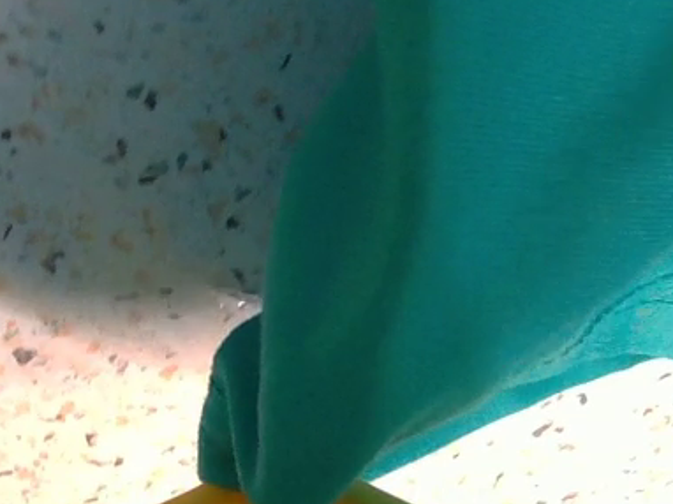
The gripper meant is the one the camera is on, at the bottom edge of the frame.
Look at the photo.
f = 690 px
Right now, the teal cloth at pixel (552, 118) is 6.0 cm from the gripper tips.
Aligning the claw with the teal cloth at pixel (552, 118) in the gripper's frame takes 3.1 cm to the right and 5.0 cm up.
